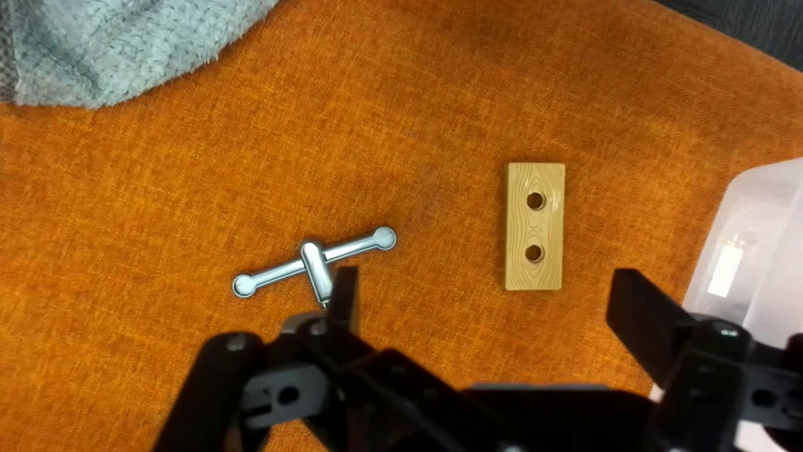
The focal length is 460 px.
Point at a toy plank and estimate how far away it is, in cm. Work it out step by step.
Position in the image: (535, 227)
Endpoints: (533, 290), (536, 162)
Size in the image = √((536 - 533)² + (290 - 162)²) = 128 px
True size ≈ 8.8 cm
Depth = focal length · true size / size in the image = 460 · 8.8 / 128 = 31.6 cm
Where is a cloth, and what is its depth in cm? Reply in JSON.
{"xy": [132, 50], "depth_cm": 28.1}
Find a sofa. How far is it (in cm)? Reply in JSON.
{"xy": [439, 144], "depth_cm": 32.0}
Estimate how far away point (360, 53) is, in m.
0.313
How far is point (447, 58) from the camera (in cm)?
31.7
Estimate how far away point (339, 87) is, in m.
0.314
